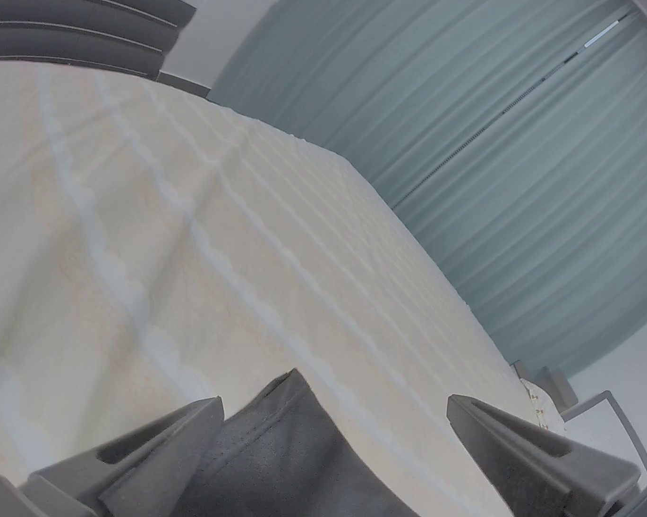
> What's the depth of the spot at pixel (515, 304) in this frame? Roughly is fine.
118 cm.
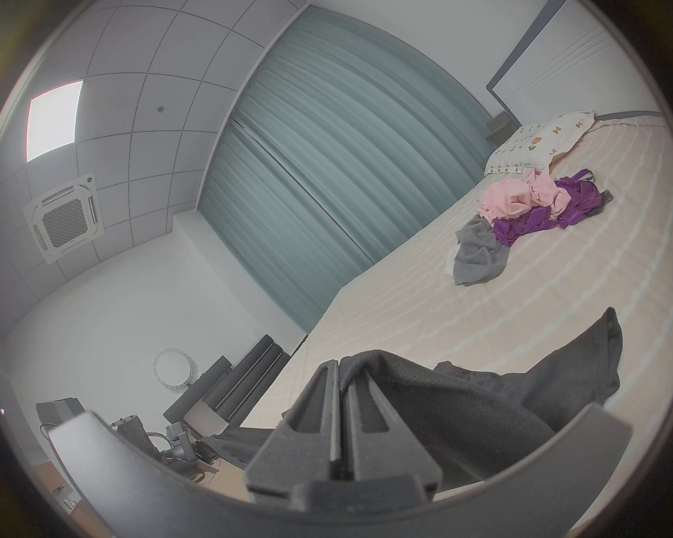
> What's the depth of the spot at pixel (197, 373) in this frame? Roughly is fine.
175 cm.
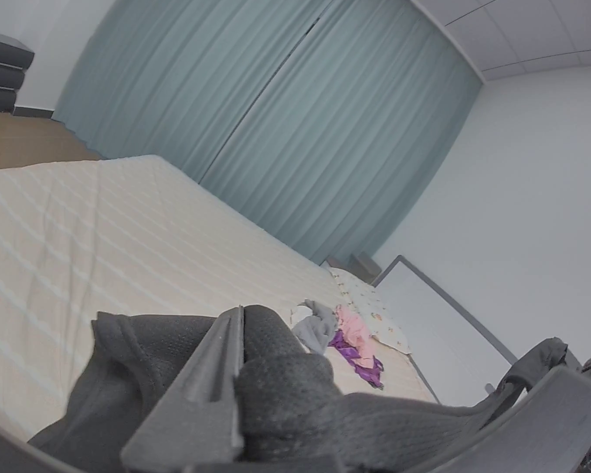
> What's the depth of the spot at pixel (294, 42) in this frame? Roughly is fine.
137 cm.
